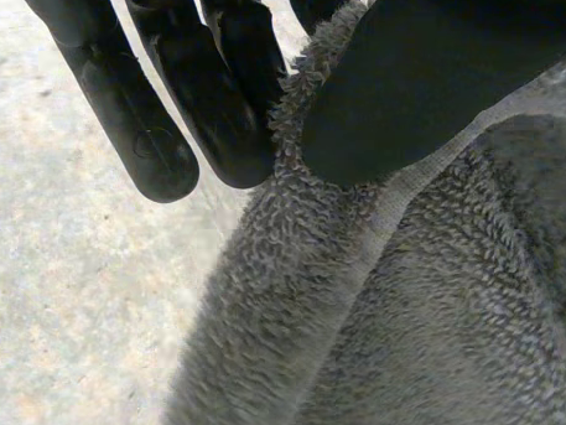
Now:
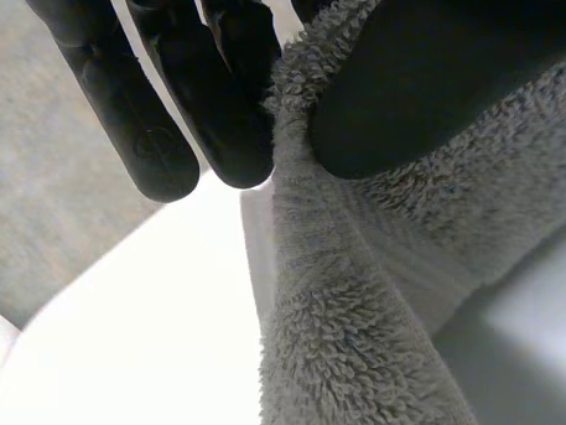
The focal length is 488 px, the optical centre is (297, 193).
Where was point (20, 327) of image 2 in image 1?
out of view
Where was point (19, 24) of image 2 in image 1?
out of view
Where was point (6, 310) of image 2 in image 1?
out of view
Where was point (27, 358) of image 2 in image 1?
out of view
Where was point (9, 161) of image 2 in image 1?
out of view
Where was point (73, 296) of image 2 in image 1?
out of view
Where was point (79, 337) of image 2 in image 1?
out of view
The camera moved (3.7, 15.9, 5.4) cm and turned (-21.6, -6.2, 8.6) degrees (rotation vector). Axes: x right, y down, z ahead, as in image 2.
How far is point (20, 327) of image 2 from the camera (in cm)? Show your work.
Match in image 1: out of view, so can't triangulate
Depth by eye: about 64.6 cm
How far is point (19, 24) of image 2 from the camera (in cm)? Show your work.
Match in image 1: out of view, so can't triangulate
Depth by eye: about 56.4 cm
